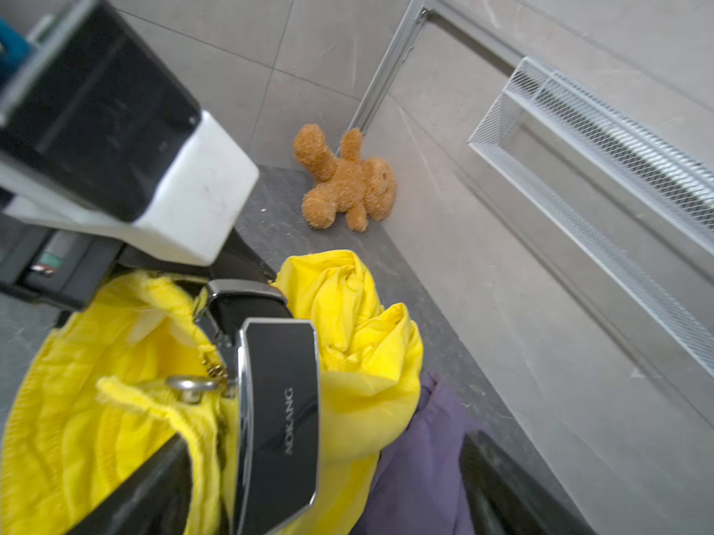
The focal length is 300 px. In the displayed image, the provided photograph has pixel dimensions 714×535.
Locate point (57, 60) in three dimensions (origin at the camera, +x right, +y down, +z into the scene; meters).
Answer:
(-0.048, -0.031, 0.046)

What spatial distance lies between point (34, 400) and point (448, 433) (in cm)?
42.2

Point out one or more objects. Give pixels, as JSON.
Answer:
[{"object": "black belt", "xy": [245, 306]}]

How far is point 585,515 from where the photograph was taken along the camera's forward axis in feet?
1.794

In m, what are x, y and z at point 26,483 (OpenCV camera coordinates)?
(-0.161, 0.098, 0.136)

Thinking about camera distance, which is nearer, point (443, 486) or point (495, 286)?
point (443, 486)

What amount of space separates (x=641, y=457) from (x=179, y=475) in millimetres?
682

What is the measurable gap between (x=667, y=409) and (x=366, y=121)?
0.798m

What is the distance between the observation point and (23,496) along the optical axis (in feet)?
0.441

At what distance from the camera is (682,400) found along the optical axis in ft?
1.547

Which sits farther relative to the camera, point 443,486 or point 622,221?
point 622,221

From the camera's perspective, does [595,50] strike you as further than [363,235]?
No

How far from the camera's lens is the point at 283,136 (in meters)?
0.761

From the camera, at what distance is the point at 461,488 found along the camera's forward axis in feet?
1.358

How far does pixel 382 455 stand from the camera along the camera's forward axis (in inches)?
15.41

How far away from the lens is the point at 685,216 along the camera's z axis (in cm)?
43.6

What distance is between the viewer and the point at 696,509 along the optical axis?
1.530 ft

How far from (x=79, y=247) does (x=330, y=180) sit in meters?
0.587
